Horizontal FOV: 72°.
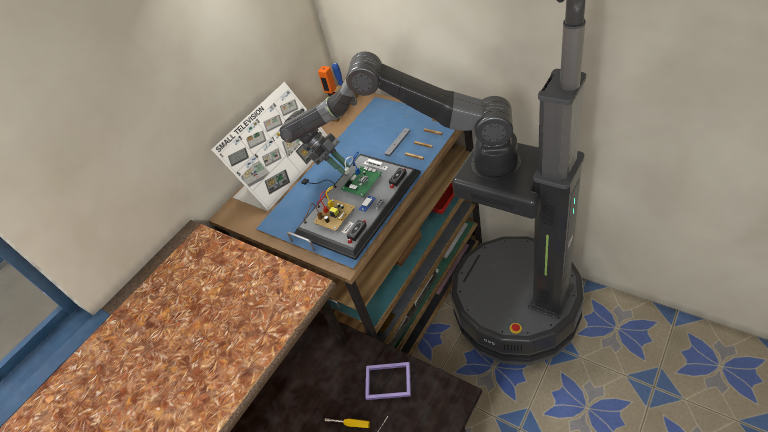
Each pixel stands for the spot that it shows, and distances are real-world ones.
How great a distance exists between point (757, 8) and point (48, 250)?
2.043m

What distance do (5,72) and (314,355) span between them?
48.96 inches

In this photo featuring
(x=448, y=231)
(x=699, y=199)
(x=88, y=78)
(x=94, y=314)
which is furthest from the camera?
(x=448, y=231)

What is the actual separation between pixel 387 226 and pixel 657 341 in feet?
4.342

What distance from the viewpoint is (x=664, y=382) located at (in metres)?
2.129

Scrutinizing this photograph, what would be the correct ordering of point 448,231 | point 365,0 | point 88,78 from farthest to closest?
point 448,231 > point 365,0 > point 88,78

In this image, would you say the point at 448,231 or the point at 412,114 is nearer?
the point at 412,114

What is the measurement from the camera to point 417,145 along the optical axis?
2.052 m

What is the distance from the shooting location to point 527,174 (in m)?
1.739

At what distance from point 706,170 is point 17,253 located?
2.176 metres

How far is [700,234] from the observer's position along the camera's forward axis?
1965mm

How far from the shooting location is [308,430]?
1712 millimetres

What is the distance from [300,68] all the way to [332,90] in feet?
0.536

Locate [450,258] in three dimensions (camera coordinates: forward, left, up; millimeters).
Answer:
(2483, -312, -200)

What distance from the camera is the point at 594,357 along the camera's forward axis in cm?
225.2

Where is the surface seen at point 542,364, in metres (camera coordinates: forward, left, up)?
(2.275, -0.682, -0.639)

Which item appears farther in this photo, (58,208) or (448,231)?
(448,231)

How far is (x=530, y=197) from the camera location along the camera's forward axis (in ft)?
5.481

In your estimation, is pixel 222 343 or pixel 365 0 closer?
pixel 222 343

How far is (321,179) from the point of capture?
2.028 meters

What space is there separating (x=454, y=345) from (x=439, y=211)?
0.629 m

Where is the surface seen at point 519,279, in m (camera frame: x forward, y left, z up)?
(2.288, -0.586, -0.275)

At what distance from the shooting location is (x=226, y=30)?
184.5 cm
